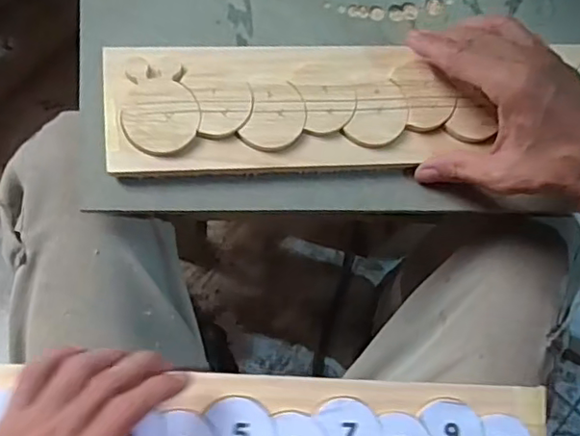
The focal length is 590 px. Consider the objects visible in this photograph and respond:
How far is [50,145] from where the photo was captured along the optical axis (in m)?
0.397

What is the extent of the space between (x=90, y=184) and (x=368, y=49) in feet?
0.646

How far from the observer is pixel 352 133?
38.5 cm

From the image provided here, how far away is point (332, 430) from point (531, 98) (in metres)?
0.223

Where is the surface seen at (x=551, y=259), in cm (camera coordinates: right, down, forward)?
(19.0, 3.2, 42.4)

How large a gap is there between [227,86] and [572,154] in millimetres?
207

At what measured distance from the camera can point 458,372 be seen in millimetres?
413

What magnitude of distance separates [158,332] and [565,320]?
0.960 ft

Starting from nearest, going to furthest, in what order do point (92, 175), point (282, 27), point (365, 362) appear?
point (92, 175), point (282, 27), point (365, 362)

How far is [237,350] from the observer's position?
0.862 m

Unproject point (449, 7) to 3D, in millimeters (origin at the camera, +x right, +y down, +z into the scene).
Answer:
(112, -144, 433)

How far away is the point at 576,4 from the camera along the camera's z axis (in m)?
0.444

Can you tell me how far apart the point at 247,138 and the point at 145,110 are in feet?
0.209

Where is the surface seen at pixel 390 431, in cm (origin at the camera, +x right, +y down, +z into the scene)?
(6.3, 13.3, 34.9)

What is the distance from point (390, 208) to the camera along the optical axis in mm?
382

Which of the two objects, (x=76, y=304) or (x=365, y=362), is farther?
(x=365, y=362)

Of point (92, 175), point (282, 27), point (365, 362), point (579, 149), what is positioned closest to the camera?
point (579, 149)

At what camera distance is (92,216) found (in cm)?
38.0

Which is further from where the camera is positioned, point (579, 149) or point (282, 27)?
point (282, 27)

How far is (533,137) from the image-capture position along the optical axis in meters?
0.340

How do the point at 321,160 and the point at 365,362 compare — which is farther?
the point at 365,362

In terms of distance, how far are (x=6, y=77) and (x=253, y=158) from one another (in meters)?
0.701

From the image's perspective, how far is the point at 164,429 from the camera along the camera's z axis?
33.3 centimetres
